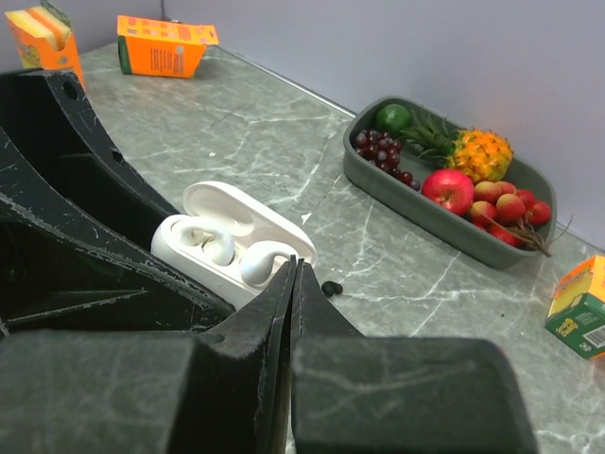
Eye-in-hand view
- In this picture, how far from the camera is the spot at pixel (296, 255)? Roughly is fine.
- 0.16 m or so.
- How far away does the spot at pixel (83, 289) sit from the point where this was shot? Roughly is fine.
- 0.14 m from the camera.
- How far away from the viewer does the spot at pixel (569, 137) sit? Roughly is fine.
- Roughly 0.62 m.
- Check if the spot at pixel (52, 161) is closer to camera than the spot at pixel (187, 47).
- Yes.
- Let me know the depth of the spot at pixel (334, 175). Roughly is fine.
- The spot at pixel (334, 175) sits about 0.61 m away.
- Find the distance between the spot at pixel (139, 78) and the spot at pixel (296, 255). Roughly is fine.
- ~0.63 m
